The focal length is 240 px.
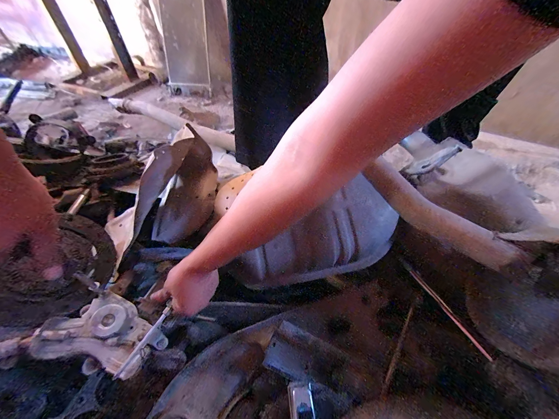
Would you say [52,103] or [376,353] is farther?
[52,103]

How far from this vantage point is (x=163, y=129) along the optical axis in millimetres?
1474

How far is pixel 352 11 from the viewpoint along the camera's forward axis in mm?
553

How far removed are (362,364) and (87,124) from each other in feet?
6.463

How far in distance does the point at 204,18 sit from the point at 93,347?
6.405ft

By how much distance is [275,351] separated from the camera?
378 millimetres

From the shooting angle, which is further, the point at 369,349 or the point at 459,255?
the point at 459,255

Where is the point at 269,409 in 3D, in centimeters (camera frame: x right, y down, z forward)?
(-1.5, 29.8, 35.2)

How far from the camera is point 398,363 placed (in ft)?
1.314

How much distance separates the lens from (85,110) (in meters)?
1.650

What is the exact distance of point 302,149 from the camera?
21.4 cm

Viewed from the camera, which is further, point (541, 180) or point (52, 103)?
point (52, 103)

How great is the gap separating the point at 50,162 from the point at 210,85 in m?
1.426

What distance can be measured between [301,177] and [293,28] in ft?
0.730

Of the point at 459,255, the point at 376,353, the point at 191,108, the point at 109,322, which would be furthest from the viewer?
the point at 191,108

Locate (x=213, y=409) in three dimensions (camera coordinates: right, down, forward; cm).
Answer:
(-10.1, 30.8, 36.3)

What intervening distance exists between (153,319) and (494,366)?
53.2cm

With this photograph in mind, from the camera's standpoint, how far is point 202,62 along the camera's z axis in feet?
5.535

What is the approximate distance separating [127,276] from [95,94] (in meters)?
2.010

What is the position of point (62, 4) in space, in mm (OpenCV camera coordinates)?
(-1645, -1553, 1787)

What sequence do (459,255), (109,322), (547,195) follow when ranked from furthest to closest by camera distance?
(547,195) > (459,255) > (109,322)

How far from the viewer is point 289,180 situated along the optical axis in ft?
0.739

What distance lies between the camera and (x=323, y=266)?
486 millimetres
